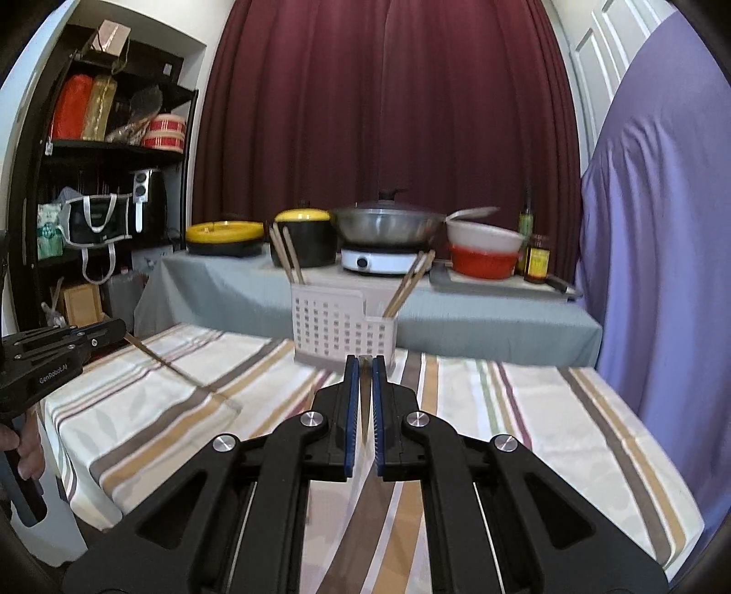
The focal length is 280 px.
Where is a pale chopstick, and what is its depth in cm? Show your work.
Position in the image: (275, 236)
Opposite edges: (271, 226), (290, 283)
Apparent size = √((290 − 271)² + (283 − 226)²) = 60 px
True size ≈ 10.6 cm
Distance from the camera = focal length × true size ÷ apparent size = 280 × 10.6 ÷ 60 = 49.5 cm
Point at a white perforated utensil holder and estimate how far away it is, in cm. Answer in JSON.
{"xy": [331, 324], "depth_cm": 46.9}
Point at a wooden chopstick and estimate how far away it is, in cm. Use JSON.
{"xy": [420, 273], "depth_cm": 37.1}
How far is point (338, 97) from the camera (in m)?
0.999
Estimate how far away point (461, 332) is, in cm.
57.9
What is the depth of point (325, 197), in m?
1.159
